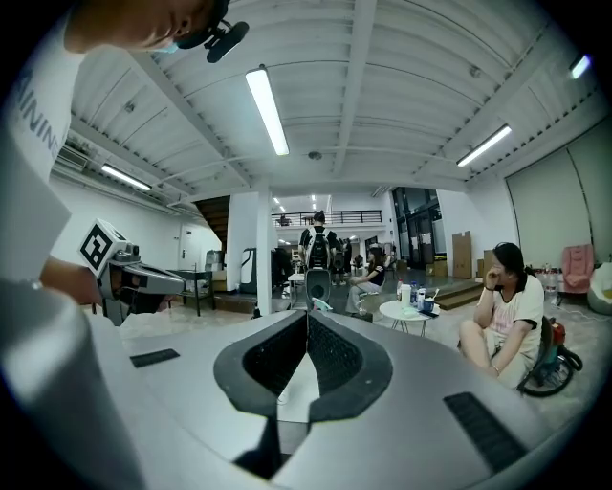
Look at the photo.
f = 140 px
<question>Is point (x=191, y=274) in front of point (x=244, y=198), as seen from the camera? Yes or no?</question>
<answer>yes</answer>
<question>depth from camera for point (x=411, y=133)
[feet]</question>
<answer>around 5.3ft</answer>
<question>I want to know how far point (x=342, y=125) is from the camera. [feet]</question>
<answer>around 5.3ft</answer>
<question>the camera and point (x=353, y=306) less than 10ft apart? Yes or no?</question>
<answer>yes</answer>
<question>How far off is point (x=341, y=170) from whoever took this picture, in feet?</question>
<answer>around 9.2ft</answer>
